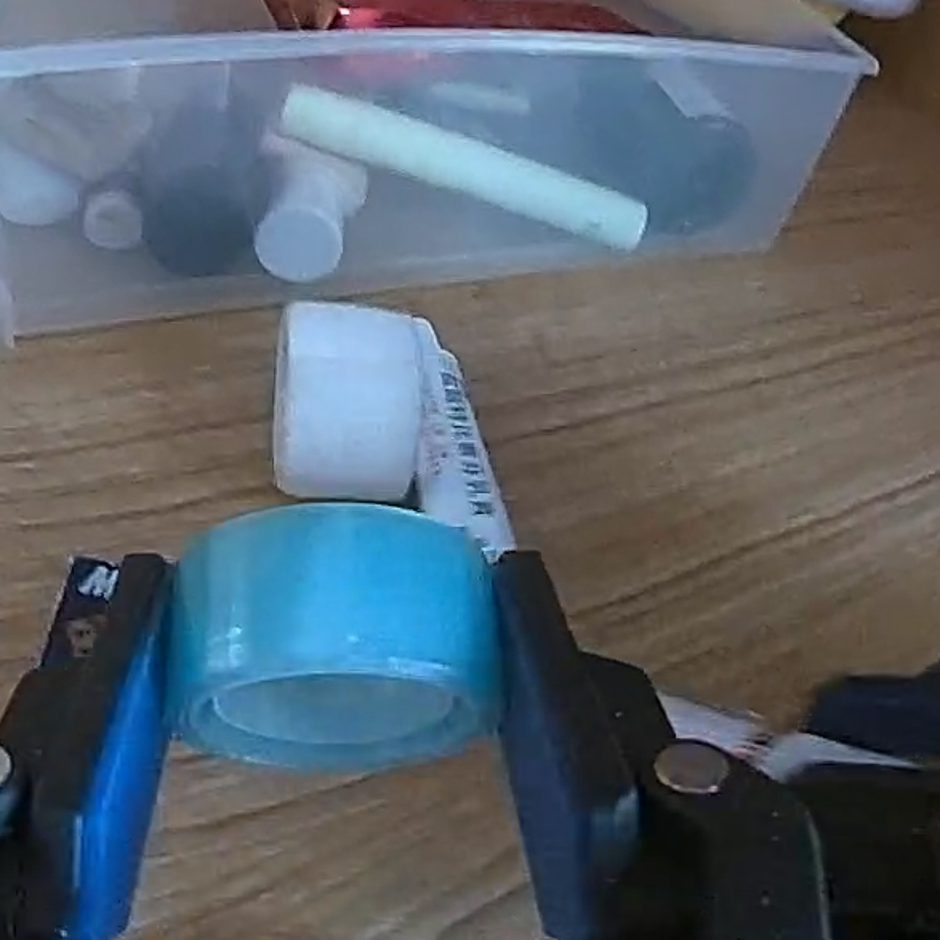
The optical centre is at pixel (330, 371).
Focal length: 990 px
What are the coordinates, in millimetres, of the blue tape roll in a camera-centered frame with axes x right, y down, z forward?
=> (0, 30, 94)
